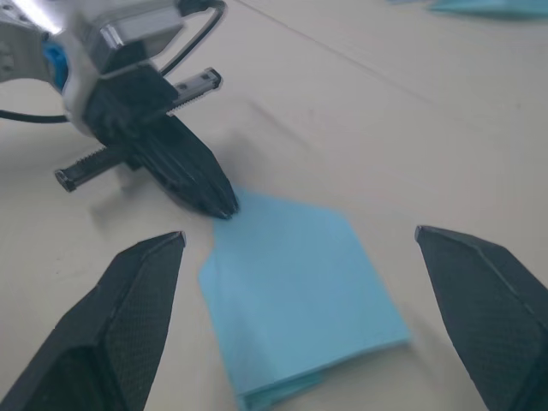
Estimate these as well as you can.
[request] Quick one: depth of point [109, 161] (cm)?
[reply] Looks like 19.6 cm.
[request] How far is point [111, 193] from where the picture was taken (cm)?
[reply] Maybe 22.6 cm.
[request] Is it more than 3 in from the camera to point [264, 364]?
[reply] Yes.
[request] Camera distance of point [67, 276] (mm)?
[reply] Its depth is about 190 mm.
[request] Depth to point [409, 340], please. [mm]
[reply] I'd estimate 140 mm.
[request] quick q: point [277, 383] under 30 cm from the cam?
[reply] Yes.
